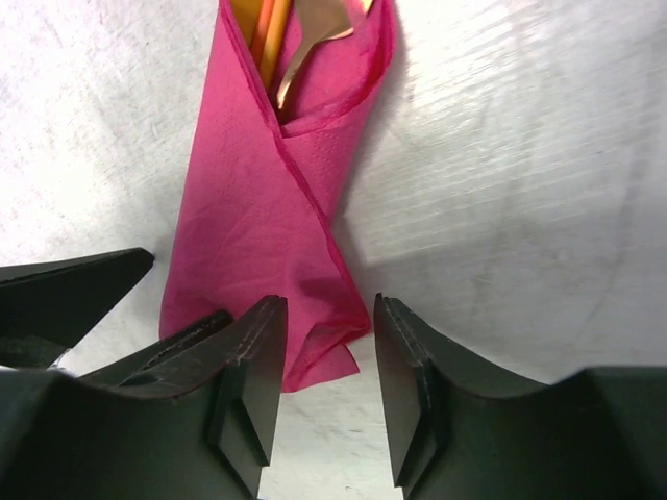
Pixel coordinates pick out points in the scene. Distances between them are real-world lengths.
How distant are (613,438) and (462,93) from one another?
106mm

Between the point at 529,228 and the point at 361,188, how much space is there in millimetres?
56

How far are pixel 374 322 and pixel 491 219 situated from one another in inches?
2.24

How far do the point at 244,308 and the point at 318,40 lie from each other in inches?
4.30

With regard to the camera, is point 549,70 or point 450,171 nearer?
point 549,70

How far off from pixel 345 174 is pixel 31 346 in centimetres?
16.5

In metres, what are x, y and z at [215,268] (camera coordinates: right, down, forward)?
(-0.049, 0.008, 0.172)

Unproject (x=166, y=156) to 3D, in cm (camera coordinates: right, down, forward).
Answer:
(-7.5, -4.2, 18.6)

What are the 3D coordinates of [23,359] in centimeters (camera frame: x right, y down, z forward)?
(-14.1, 5.1, 18.6)

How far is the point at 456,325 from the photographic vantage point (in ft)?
0.47

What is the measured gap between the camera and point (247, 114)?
13.9 centimetres

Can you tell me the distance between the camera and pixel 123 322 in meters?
0.26

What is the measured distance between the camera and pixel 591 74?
0.10 m

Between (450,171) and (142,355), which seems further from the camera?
(142,355)

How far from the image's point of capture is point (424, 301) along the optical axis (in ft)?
0.48

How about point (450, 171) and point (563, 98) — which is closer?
point (563, 98)

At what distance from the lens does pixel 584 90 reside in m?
0.10

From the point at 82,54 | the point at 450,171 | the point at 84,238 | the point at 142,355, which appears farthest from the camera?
the point at 84,238

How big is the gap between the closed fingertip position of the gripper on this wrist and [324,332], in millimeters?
17

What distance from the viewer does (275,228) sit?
153 millimetres

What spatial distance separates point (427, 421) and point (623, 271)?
8.1 centimetres

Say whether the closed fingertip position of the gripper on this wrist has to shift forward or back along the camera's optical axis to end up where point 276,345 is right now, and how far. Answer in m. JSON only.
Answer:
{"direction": "back", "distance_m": 0.028}

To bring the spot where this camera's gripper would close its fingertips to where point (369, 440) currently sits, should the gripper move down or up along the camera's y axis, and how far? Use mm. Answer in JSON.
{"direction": "down", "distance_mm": 69}

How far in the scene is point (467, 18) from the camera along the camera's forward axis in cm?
11.0

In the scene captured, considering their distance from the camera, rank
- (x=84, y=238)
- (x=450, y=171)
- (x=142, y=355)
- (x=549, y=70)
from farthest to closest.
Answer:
1. (x=84, y=238)
2. (x=142, y=355)
3. (x=450, y=171)
4. (x=549, y=70)

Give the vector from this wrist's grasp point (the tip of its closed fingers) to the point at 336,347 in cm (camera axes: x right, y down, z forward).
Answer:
(0.5, 2.0, 1.2)

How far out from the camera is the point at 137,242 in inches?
8.69
